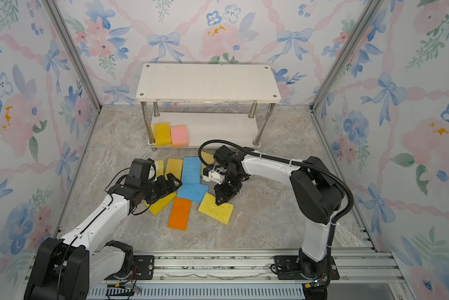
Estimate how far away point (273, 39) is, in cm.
98.1
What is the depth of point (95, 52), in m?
1.02
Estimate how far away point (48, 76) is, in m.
0.86
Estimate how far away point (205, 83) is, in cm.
82.2
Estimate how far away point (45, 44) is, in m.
0.87
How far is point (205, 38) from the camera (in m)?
0.97
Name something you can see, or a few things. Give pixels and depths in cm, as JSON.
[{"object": "yellow sponge", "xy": [163, 137], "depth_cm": 98.7}, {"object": "white two-tier shelf", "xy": [230, 99], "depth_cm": 77.4}, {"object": "orange sponge", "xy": [179, 217], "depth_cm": 85.6}]
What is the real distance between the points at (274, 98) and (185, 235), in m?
0.58
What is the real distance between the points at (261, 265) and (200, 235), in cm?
22.7
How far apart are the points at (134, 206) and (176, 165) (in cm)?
36.9
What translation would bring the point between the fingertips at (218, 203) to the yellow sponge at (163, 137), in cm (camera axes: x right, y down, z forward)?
-22.8, -25.4, 10.7
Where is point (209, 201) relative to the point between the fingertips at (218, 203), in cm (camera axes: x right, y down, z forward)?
-3.2, -0.9, -0.6
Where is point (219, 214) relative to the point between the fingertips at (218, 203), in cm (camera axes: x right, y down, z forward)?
0.4, 3.3, -2.8
